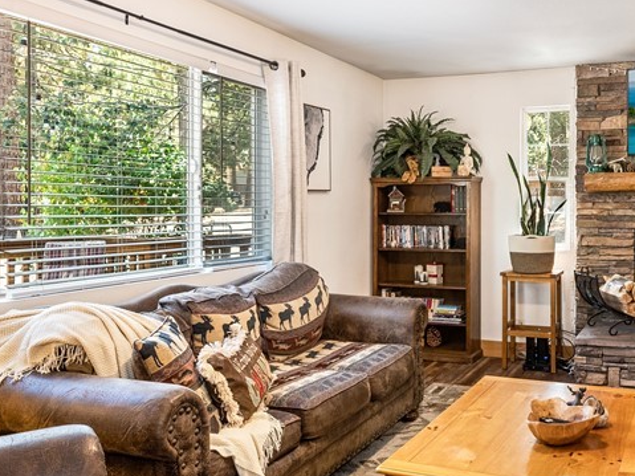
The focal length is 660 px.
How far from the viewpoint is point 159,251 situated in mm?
3732

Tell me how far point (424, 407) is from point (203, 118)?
2.18 meters

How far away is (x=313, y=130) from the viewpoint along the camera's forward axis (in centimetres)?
489

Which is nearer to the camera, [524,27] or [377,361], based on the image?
[377,361]

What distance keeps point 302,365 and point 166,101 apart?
1.60 meters

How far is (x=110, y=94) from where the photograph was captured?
3.39m

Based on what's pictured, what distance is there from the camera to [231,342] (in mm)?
2851

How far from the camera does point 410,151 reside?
549 centimetres

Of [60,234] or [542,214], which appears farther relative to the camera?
[542,214]

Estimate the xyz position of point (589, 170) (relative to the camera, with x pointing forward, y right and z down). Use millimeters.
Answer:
(4833, 2115, -524)

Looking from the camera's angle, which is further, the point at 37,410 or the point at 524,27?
the point at 524,27

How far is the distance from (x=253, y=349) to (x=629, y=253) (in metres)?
3.35

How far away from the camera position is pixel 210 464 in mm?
2299

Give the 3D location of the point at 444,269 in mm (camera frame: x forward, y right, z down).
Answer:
(5569, 1116, 272)

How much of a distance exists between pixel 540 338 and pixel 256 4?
3200 mm

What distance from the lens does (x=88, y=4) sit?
3.20 metres

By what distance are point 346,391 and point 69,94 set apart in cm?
183

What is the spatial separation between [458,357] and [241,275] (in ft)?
6.95

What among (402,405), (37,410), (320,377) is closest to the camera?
(37,410)

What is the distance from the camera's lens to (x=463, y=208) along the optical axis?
5506 mm

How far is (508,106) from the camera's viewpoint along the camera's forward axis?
5.37m

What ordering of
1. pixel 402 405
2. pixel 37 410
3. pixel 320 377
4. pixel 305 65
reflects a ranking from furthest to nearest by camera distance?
pixel 305 65 → pixel 402 405 → pixel 320 377 → pixel 37 410

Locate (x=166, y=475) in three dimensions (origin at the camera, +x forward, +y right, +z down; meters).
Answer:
(2.18, -0.45, 0.74)
